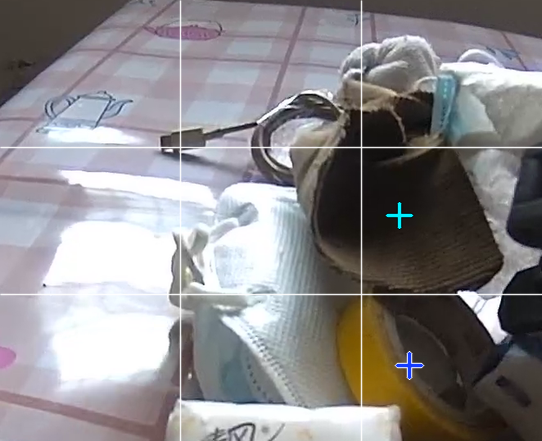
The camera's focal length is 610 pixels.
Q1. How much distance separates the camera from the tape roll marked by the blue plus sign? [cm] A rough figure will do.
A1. 16 cm.

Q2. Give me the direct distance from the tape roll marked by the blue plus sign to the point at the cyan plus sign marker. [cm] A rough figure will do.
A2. 5 cm.

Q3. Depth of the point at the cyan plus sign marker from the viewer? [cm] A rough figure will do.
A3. 18 cm.

